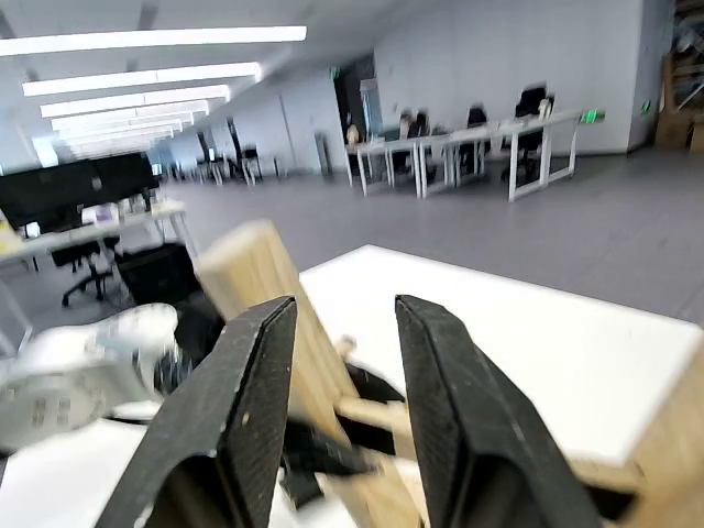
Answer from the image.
Please tell me whether the spot at pixel (333, 437) or the spot at pixel (436, 364) is farther from the camera.
the spot at pixel (333, 437)
Tell me the distance from the viewpoint to the spot at pixel (414, 418).
3.2 in
please estimate depth for the spot at pixel (9, 512)
12.9 in
Is the spot at pixel (270, 341) out past 1 in from the camera?
yes
How far from the camera would you say the spot at pixel (246, 363) is?
2.6 in
